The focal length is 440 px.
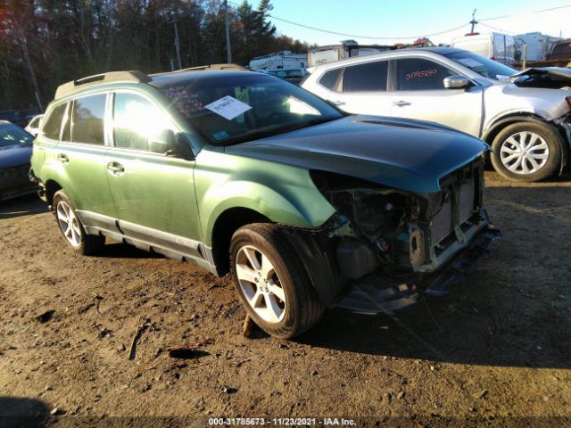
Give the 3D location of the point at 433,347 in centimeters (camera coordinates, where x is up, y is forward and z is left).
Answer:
(-85, 280, -94)

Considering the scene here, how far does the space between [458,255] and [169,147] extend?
2.17m

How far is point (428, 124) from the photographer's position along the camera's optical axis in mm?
3707

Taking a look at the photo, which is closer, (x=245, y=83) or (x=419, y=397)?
(x=419, y=397)

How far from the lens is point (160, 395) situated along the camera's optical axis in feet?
8.72

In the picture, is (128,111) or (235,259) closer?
(235,259)

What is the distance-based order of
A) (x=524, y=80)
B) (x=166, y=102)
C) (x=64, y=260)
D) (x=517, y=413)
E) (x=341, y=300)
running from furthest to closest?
(x=524, y=80) > (x=64, y=260) > (x=166, y=102) > (x=341, y=300) > (x=517, y=413)

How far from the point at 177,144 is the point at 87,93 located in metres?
1.78

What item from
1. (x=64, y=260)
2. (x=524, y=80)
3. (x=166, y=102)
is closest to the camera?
(x=166, y=102)

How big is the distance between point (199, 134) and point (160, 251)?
3.82ft

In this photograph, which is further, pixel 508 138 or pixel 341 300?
pixel 508 138

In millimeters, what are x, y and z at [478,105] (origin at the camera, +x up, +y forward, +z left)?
(1479, 6016, -2635)

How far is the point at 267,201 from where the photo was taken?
277 centimetres

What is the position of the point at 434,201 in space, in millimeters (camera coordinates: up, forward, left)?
(77, 2629, -886)

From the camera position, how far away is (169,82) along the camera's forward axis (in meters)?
3.75

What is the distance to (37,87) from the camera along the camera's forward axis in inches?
1330

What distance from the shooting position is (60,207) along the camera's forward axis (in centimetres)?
520

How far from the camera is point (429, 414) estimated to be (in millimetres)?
2289

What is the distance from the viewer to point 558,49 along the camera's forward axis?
2369 cm

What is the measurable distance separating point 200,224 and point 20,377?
1584 mm

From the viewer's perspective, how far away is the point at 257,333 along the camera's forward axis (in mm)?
3209

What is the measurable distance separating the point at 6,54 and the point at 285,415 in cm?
4096

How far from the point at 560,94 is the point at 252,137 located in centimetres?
437
